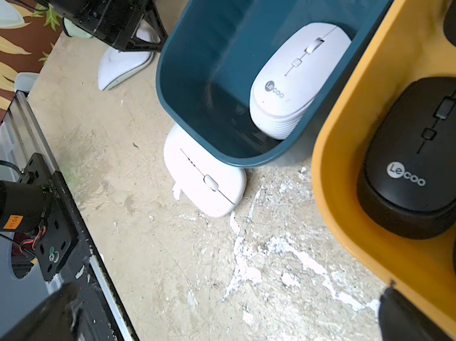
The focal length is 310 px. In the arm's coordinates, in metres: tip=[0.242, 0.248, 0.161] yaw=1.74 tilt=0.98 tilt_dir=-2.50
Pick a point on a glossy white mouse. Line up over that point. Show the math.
Glossy white mouse: pixel (121, 63)
Spot straight below the gripper: (346, 282)
Offset right in the picture ≈ -0.247 m
Offset up in the picture ≈ 0.238 m
Picture right, in the arm's axes = (cos(yaw), sin(yaw)) = (cos(1.74), sin(1.74)) = (-0.168, 0.986)
Picture up, in the arm's axes = (-sin(yaw), cos(yaw)) = (-0.986, -0.168)
Move = offset right · picture right + offset up · picture up = -0.247 · (-0.168, 0.986) + 0.238 · (-0.986, -0.168) = (-0.193, -0.284) m
Target = tip + move = (0.242, 0.248) + (-0.193, -0.284) = (0.049, -0.036) m
Distance to move = √((-0.193)² + (-0.284)²) = 0.343 m
Already lined up (within 0.02 m)? 0.343 ≥ 0.02, so no
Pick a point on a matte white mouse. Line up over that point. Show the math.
Matte white mouse: pixel (210, 181)
Spot straight below the gripper: (346, 282)
Offset right in the picture ≈ -0.101 m
Offset up in the picture ≈ 0.073 m
Picture right, in the arm's axes = (cos(yaw), sin(yaw)) = (cos(1.74), sin(1.74)) = (-0.168, 0.986)
Picture up, in the arm's axes = (-sin(yaw), cos(yaw)) = (-0.986, -0.168)
Move = offset right · picture right + offset up · picture up = -0.101 · (-0.168, 0.986) + 0.073 · (-0.986, -0.168) = (-0.055, -0.112) m
Target = tip + move = (0.242, 0.248) + (-0.055, -0.112) = (0.187, 0.136) m
Distance to move = √((-0.055)² + (-0.112)²) = 0.125 m
Already lined up (within 0.02 m)? 0.125 ≥ 0.02, so no
